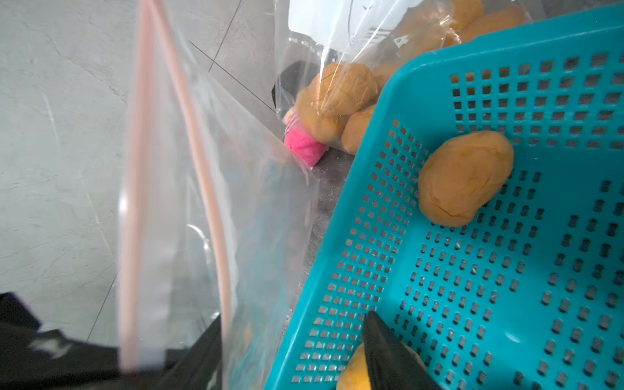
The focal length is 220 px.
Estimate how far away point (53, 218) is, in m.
0.369
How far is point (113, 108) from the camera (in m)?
0.375
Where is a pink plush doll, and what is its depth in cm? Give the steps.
Pixel: (302, 146)
Opposite edges: (286, 125), (319, 160)
Size in the image = sqrt((319 - 286)**2 + (160 - 125)**2) = 48 px
True size ~ 7.9 cm
Depth = focal length * true size / size in the image = 220 * 7.9 / 48 = 36.2 cm
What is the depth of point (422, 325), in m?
0.215
